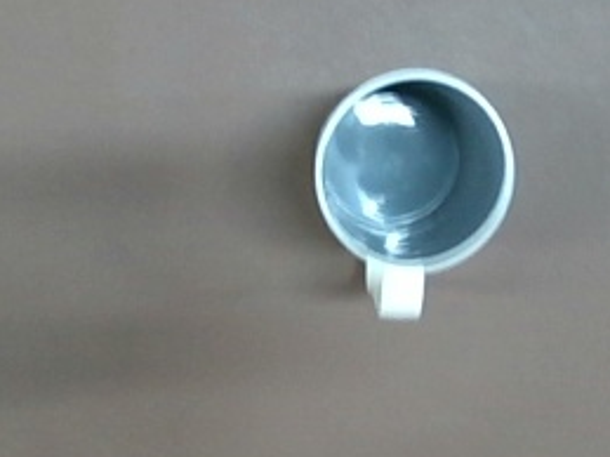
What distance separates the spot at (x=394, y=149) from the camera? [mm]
460 millimeters

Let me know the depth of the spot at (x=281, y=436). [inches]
19.2 inches

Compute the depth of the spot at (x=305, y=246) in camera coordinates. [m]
0.471 meters

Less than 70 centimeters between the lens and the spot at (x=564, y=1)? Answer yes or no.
yes

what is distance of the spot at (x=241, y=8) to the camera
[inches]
17.8 inches

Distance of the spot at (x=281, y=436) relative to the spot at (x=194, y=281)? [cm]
9.6 centimeters

